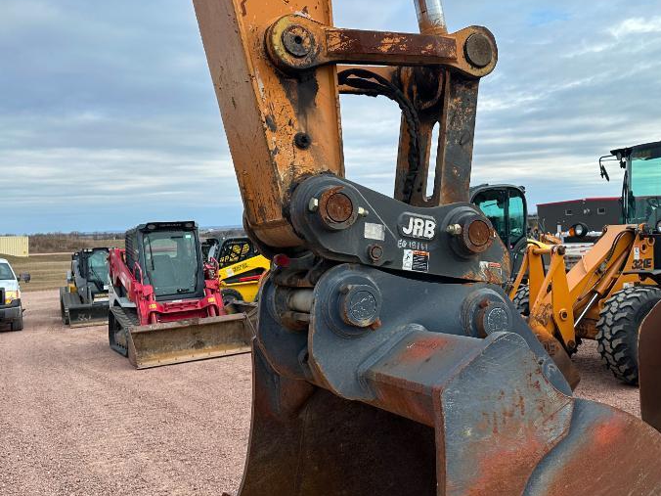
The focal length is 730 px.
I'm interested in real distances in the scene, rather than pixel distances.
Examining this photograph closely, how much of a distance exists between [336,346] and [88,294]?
1794 cm

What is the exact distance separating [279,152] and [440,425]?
39.6 inches

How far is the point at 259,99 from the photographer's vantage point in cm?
228

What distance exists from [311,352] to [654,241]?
24.4ft

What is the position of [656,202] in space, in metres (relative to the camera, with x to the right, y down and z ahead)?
(3.96, -0.56, 8.53)

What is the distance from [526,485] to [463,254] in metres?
0.80

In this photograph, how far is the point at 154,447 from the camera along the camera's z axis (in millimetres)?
6611

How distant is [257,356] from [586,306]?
5.95 meters

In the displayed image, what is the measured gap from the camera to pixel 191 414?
7910 millimetres

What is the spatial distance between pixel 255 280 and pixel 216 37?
47.3 ft

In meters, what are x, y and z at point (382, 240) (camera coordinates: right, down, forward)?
(0.17, -0.02, 2.27)

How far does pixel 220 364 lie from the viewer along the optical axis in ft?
37.0

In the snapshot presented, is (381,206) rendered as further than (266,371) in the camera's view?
No

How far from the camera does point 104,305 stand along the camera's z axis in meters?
19.0

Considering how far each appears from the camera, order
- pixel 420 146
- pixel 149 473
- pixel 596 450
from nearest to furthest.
pixel 596 450, pixel 420 146, pixel 149 473

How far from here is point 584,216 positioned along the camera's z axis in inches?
1479

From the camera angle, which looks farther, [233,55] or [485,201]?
[485,201]

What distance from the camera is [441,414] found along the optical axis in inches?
68.6

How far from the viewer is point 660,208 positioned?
27.9ft

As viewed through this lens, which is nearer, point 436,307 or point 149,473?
point 436,307

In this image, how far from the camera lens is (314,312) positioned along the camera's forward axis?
7.04 feet

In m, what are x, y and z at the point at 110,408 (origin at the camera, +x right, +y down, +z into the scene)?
(-2.48, 1.81, 8.49)

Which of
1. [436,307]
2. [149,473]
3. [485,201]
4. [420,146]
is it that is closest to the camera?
[436,307]
